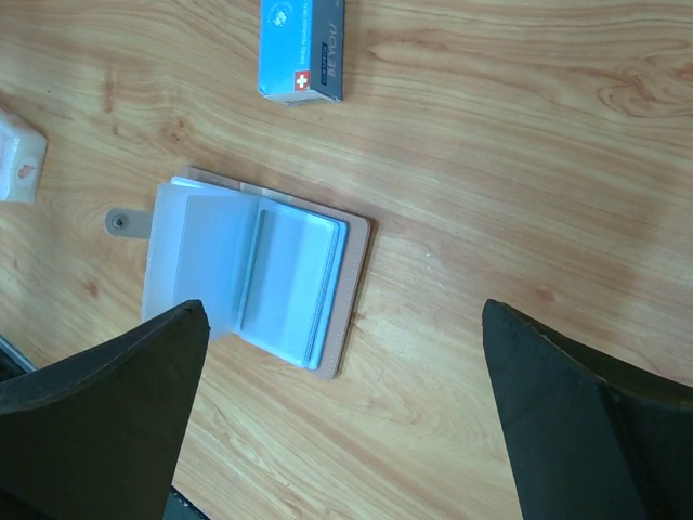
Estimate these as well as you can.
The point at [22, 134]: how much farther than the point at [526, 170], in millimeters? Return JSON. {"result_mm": 183}
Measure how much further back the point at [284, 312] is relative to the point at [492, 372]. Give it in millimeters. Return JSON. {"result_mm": 159}
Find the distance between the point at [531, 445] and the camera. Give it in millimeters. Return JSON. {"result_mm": 109}
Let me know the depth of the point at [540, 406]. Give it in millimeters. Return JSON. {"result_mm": 103}
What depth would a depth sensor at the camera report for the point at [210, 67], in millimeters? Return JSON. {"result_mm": 326}
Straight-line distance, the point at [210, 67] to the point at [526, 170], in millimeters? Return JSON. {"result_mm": 228}
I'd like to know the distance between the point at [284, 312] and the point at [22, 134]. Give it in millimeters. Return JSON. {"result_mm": 314}
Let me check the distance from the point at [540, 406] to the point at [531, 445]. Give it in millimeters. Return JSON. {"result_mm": 13}
